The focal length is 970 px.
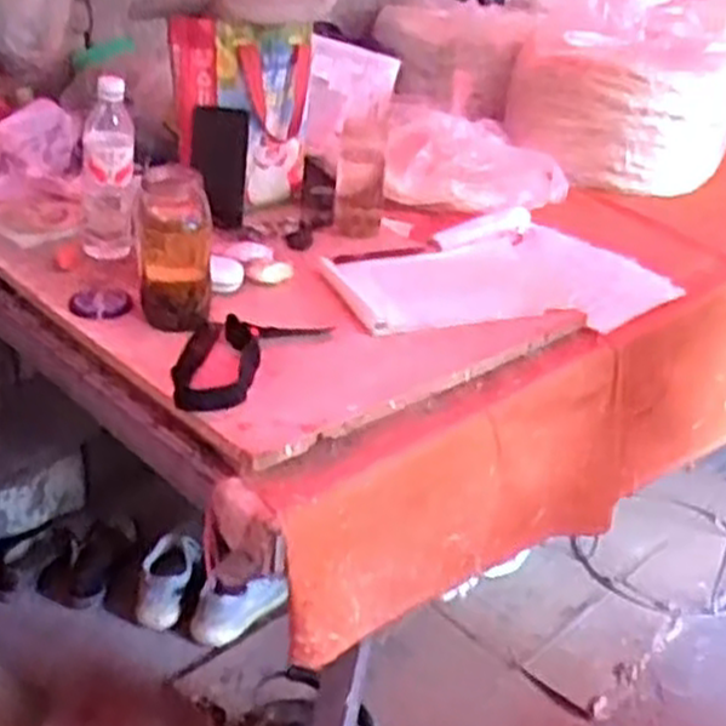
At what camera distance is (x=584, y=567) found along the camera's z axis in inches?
80.86

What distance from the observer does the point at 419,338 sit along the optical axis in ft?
3.66

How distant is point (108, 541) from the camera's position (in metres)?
1.91

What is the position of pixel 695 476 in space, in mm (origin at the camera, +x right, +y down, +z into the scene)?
(831, 284, 2454)

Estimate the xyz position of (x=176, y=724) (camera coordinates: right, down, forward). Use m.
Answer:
(-0.320, 0.618, 1.673)

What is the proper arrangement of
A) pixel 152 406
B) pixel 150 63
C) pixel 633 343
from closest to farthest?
pixel 152 406 < pixel 633 343 < pixel 150 63

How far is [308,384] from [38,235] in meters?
0.53

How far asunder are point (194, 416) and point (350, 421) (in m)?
0.16

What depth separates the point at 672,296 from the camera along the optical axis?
1396 millimetres

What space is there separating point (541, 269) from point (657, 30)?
898 mm

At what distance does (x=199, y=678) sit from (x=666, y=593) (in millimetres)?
1023

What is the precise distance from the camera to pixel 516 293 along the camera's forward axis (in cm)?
134.6

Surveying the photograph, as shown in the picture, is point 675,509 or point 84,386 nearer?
point 84,386

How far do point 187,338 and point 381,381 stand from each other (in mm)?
227

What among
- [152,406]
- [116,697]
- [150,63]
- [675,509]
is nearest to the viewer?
[152,406]

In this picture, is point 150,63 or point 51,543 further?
point 51,543

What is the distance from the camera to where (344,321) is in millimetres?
1139

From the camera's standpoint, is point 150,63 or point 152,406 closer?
point 152,406

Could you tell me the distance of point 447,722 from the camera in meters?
1.71

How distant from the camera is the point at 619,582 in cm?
208.8

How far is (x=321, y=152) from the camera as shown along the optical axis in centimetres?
157.7

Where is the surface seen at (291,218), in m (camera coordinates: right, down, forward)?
(-0.102, -0.206, 1.372)

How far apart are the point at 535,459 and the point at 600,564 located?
39.73 inches
